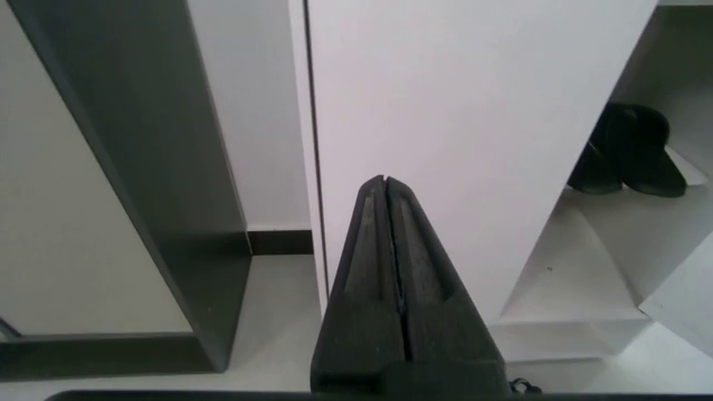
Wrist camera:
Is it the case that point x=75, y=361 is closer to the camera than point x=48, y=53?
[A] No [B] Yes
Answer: [A] No
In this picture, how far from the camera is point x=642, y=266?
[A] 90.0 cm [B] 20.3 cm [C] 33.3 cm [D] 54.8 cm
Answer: [D] 54.8 cm
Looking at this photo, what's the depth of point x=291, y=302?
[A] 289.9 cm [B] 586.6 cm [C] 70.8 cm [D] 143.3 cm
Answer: [C] 70.8 cm
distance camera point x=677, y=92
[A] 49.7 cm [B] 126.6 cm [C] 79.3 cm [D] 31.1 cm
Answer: [A] 49.7 cm
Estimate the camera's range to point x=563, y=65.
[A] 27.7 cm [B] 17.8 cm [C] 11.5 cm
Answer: [A] 27.7 cm
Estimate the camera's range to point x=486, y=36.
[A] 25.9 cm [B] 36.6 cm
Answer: [A] 25.9 cm
